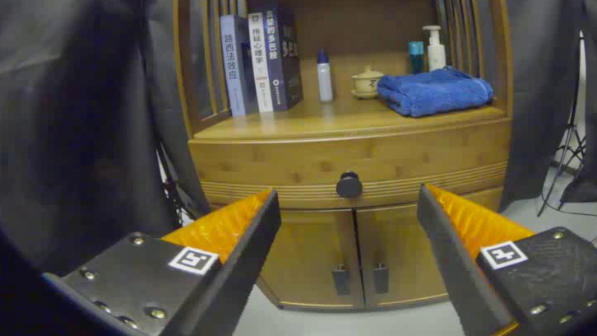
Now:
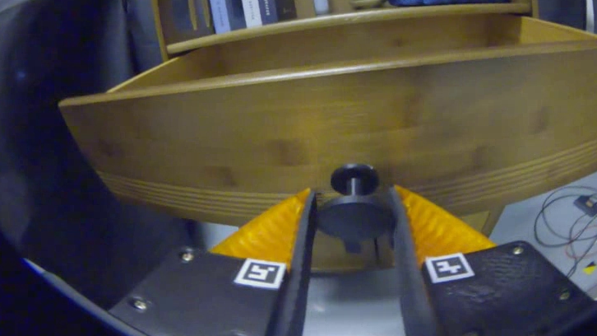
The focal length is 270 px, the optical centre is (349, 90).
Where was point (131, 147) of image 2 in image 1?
hidden
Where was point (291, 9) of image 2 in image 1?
[299, 94]
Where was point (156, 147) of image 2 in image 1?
hidden
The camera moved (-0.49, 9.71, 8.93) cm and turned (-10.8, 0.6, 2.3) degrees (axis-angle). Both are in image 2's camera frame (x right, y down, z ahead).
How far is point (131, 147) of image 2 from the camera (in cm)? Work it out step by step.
Same point in image 1: hidden, so can't triangulate
Depth by eye ≈ 15.1 cm
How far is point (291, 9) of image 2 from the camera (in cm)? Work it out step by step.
Same point in image 1: (299, 94)
Lens distortion: too large to triangulate
Depth by eye ≈ 60.3 cm
